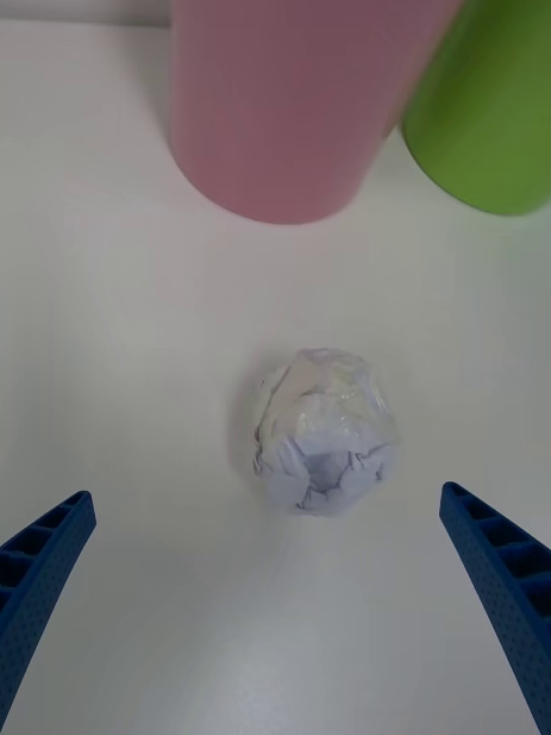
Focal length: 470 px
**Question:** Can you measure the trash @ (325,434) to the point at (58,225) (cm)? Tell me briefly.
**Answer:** The trash @ (325,434) and the point at (58,225) sit about 21.6 cm from each other.

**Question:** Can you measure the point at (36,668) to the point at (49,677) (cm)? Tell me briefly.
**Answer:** The point at (36,668) and the point at (49,677) sit about 0.7 cm from each other.

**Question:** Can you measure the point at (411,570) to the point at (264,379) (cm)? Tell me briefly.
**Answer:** The point at (411,570) and the point at (264,379) sit about 12.8 cm from each other.

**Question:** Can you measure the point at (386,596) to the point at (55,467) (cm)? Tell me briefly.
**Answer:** The point at (386,596) and the point at (55,467) sit about 18.0 cm from each other.

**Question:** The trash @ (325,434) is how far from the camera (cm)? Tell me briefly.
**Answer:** The range from the camera to the trash @ (325,434) is 20.1 cm.

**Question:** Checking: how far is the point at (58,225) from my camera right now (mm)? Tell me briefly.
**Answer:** The point at (58,225) is at a depth of 291 mm.

